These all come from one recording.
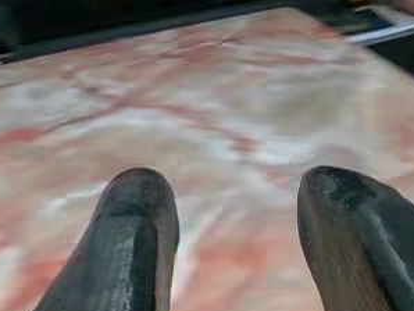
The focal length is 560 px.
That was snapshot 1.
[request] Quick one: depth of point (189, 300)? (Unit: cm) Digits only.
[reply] 32.3
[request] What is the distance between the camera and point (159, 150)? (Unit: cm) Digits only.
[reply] 51.1
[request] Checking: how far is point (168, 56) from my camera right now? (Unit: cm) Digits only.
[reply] 80.3
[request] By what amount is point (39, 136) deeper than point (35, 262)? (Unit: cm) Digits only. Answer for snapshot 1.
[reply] 21.3
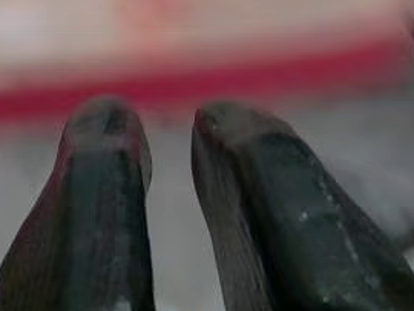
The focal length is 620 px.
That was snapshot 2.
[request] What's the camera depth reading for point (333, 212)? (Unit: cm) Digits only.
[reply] 6.9
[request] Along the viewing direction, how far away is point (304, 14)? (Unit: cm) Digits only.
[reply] 15.4
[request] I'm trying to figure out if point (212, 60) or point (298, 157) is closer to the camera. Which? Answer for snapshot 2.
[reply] point (298, 157)
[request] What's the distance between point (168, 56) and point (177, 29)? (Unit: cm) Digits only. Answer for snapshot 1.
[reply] 14.8
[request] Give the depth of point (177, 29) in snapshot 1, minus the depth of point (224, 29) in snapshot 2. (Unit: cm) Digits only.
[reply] 78.6
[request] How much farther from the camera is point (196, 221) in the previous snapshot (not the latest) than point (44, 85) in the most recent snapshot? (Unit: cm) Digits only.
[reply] 24.6
